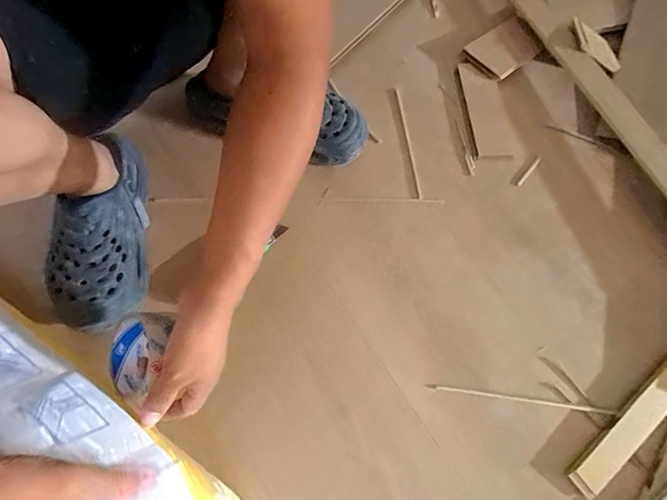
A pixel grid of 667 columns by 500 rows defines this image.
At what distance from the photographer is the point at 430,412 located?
0.486 meters

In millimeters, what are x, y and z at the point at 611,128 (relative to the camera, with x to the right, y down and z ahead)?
(451, -197, 613)

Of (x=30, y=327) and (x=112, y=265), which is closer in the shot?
(x=30, y=327)

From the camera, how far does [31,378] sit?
1.160 feet

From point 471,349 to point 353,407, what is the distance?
17.9 centimetres

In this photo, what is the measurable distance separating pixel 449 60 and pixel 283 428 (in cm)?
67.9

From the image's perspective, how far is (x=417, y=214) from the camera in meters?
0.596

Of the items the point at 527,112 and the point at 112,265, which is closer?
the point at 112,265

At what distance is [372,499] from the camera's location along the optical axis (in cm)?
45.4

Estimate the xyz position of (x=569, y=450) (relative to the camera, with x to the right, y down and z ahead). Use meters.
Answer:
(0.290, 0.247, 0.466)

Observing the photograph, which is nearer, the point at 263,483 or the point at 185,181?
the point at 263,483

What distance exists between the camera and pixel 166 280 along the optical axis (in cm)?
56.0

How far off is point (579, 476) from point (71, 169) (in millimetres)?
694

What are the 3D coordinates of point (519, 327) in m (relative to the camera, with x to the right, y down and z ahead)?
(0.259, 0.109, 0.527)

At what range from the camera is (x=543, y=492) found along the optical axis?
0.453 m

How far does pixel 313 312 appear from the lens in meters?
0.530

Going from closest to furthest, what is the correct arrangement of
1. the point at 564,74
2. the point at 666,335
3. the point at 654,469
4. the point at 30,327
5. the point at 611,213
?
1. the point at 30,327
2. the point at 654,469
3. the point at 666,335
4. the point at 611,213
5. the point at 564,74

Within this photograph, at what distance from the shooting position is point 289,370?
506 mm

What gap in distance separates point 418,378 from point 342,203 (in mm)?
276

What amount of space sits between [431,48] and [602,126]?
0.330 meters

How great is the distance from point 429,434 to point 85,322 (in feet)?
1.494

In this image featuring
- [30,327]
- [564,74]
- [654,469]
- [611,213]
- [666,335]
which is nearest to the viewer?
[30,327]

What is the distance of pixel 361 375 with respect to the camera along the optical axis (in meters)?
0.503
